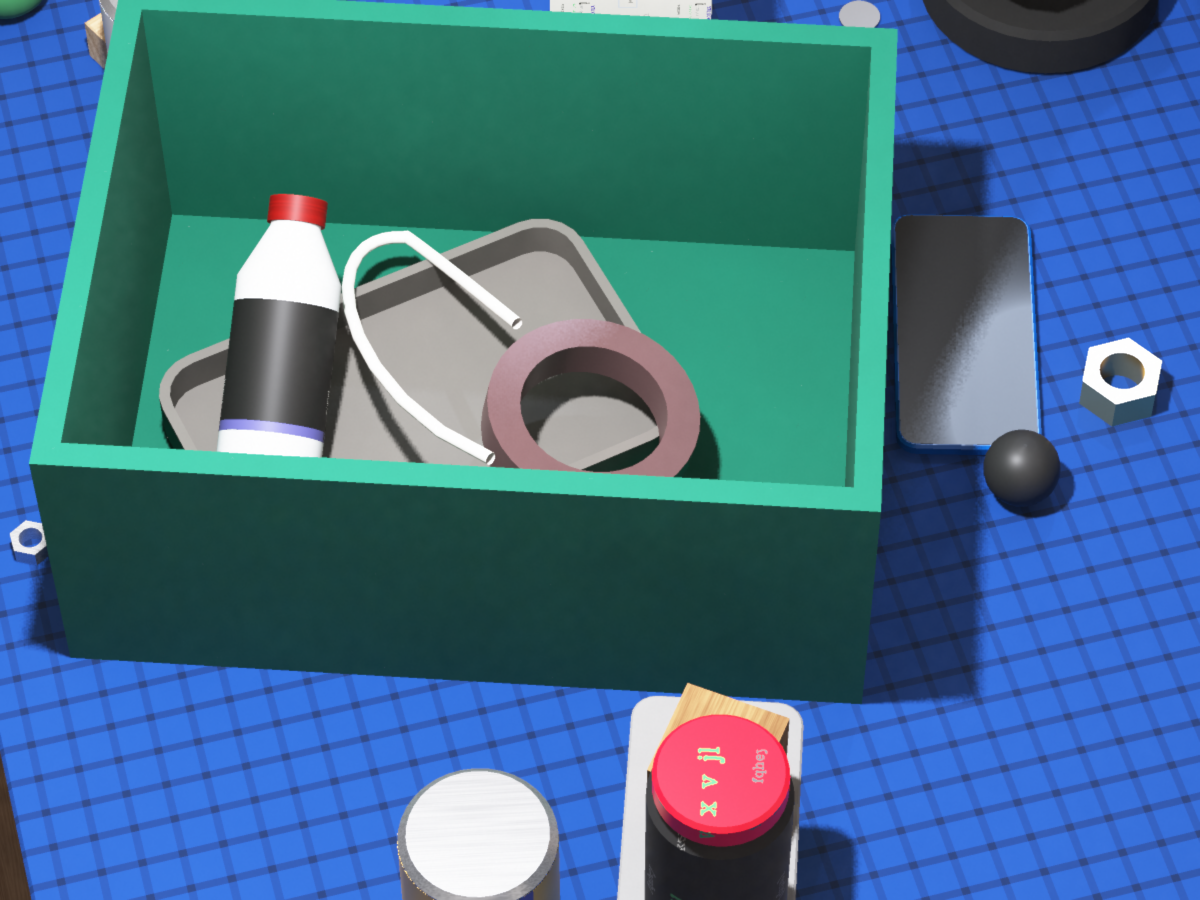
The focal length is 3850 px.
Can you tell how far the coin at column 859, row 14 is from the camera in centimeters? Tell me briefly.
=> It's about 220cm away.
Report the depth value at the spot at pixel column 310, row 217. [centimeters] Tell me briefly.
=> Roughly 197cm.
what depth is the phone at column 963, row 332 at
[centimeters] Tell me briefly.
=> Roughly 206cm from the viewpoint.
please estimate depth for the ball at column 1021, row 468
[centimeters] Tell me briefly.
=> Looks like 197cm.
Camera distance of the spot at pixel column 242, row 133 in centimeters? Tell me briefly.
=> About 205cm.
